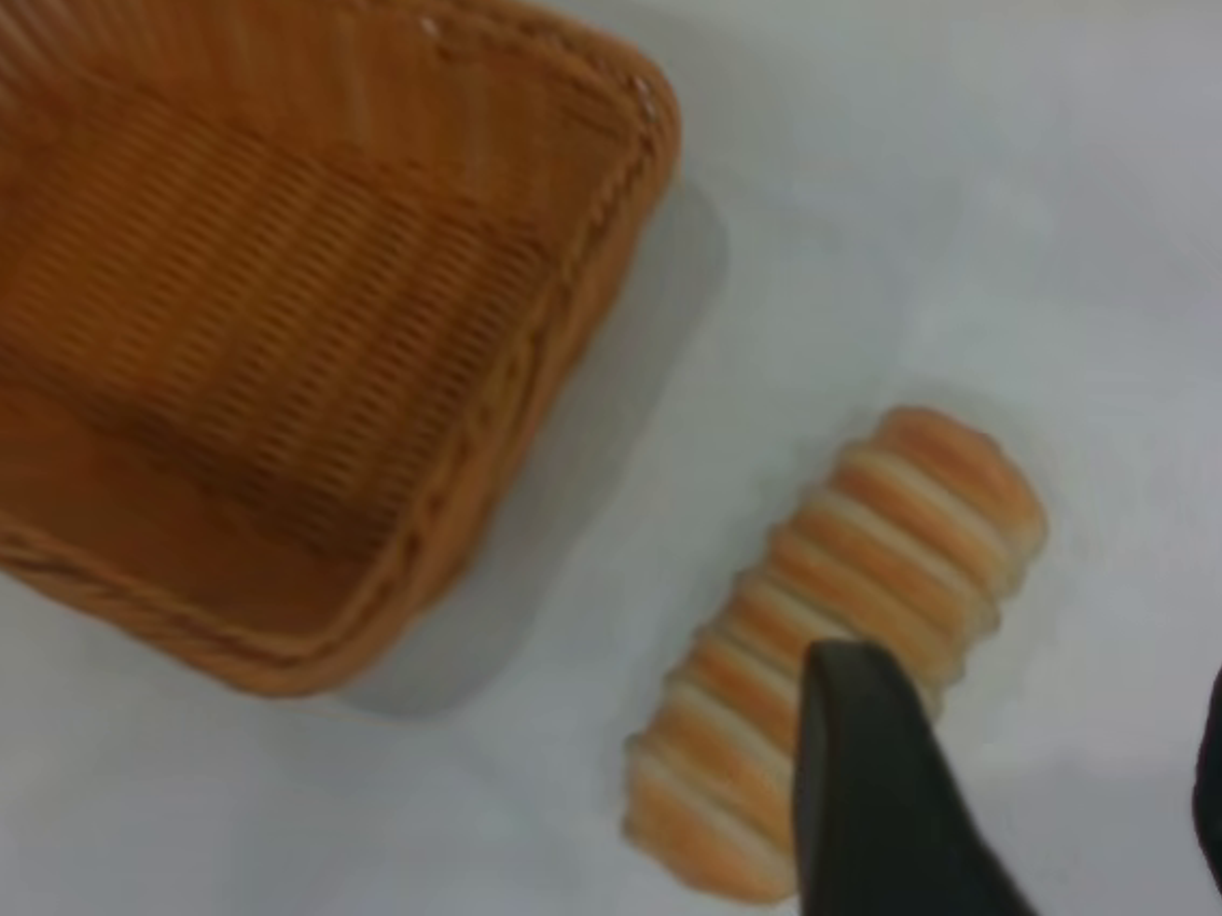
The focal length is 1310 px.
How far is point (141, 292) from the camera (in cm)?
48.4
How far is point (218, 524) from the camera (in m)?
0.434
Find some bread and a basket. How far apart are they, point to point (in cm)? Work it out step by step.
Bread: pixel (901, 554), depth ≈ 35.1 cm
Basket: pixel (244, 216), depth ≈ 48.7 cm
Offset in the image plane ≈ 23.2 cm
Depth offset = 48.7 − 35.1 = 13.6 cm
Distance = √(offset in the image plane² + depth offset²) = √(23.2² + 13.6²) = 26.9 cm
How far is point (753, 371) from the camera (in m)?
0.425
